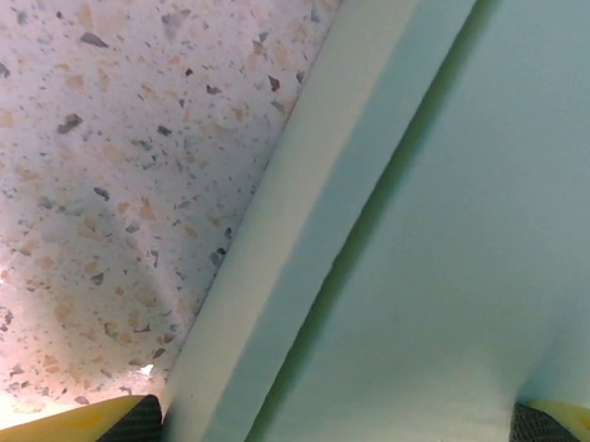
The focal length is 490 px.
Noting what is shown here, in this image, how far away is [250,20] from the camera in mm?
86

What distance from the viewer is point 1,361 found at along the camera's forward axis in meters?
0.10

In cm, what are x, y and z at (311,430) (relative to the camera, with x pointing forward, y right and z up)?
(8.0, 0.3, -3.5)

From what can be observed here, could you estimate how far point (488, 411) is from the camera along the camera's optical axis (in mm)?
90

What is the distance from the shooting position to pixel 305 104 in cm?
8.7

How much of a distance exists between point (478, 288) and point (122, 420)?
6.3 centimetres

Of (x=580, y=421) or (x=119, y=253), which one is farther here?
(x=119, y=253)

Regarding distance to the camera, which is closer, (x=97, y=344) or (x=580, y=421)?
(x=580, y=421)

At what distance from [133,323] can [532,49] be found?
8.7 cm

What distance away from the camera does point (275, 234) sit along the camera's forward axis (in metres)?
0.08

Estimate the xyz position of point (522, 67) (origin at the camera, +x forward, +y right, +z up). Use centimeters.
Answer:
(7.2, 3.4, 2.3)

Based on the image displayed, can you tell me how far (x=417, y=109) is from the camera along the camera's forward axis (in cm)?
6.9

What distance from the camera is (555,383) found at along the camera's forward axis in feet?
0.31

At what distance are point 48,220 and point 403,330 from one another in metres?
0.07

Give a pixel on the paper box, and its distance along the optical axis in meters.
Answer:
(495, 256), 0.081 meters

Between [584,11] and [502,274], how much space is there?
0.04m

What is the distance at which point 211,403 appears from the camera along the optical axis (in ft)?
0.24
